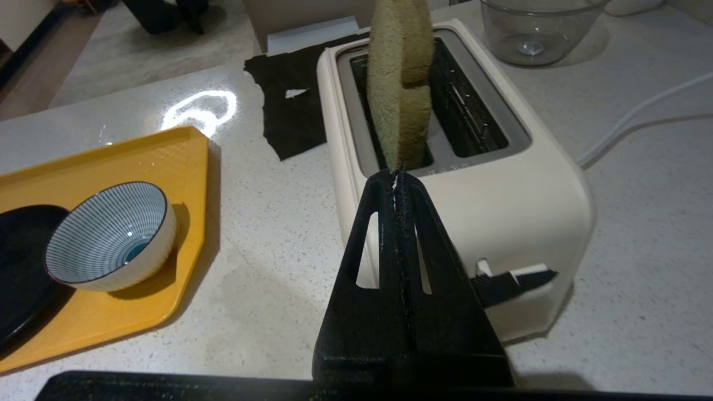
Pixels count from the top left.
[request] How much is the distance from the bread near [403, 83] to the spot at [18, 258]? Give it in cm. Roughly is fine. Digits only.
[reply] 48
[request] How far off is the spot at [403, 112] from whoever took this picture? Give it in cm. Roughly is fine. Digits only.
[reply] 19
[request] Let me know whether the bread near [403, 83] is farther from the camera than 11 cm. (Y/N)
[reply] Y.
